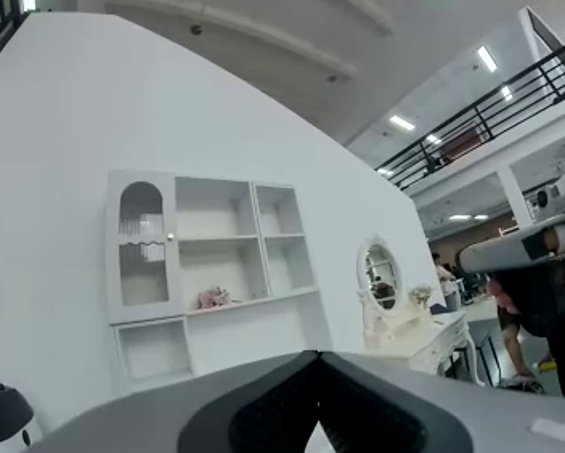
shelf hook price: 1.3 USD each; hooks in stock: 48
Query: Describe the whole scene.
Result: A tilted view shows a tall white partition with a white shelf unit on it, and a white dressing table with an oval mirror to the right. A dark gripper reaches over a grey surface at the bottom. People and part of a robot arm are on the right, below an upper level with a black railing.
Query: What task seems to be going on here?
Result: The gripper is held over a pale surface with nothing clearly in its grasp, so the exact task isn't clear.
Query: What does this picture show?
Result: It shows a gripper's view of a large indoor space set up with white furniture, including a wall shelf unit and a vanity with a mirror.
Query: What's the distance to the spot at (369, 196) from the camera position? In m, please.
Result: About 2.17 m.
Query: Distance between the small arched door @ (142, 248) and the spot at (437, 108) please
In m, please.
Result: About 6.26 m.
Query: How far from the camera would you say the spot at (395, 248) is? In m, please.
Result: About 2.10 m.
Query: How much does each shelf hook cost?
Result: 1.3 USD
